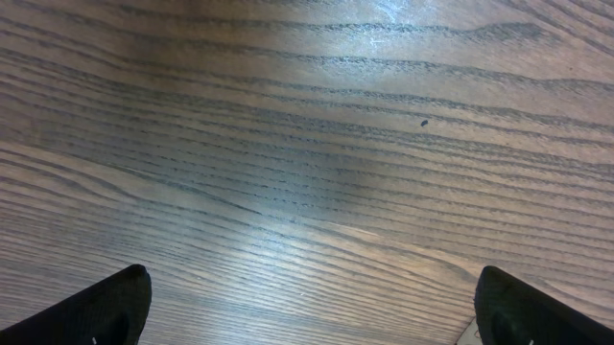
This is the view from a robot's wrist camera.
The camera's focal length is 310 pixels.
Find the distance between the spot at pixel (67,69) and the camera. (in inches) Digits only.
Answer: 4.9
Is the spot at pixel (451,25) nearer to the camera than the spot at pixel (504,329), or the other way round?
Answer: spot at pixel (504,329)
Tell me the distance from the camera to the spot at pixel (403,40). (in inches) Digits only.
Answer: 5.0
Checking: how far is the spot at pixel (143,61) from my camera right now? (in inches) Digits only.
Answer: 4.9
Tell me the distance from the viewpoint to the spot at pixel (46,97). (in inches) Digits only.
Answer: 5.1
